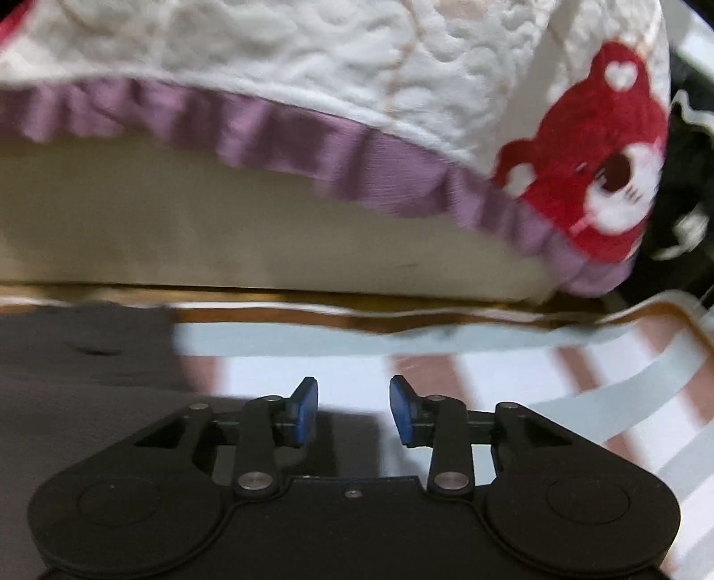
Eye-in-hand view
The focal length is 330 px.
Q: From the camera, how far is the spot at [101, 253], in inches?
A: 8.8 inches
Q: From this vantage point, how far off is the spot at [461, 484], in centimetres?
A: 5.6 centimetres
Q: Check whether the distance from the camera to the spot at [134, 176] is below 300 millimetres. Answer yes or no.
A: Yes
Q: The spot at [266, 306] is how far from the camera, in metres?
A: 0.270 metres
